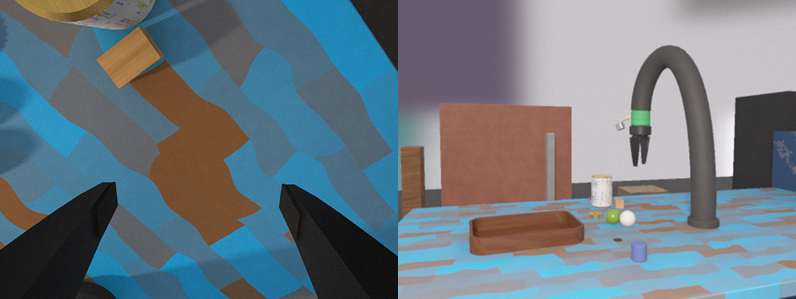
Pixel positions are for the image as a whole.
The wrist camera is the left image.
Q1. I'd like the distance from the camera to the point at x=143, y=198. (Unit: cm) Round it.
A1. 31cm

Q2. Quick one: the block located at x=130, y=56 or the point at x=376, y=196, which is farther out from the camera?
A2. the point at x=376, y=196

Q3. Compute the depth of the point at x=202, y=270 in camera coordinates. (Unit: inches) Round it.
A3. 14in

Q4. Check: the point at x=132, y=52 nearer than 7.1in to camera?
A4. no

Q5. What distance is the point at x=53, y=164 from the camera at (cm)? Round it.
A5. 30cm

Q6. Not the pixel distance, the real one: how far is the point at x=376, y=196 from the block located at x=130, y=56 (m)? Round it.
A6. 0.29m

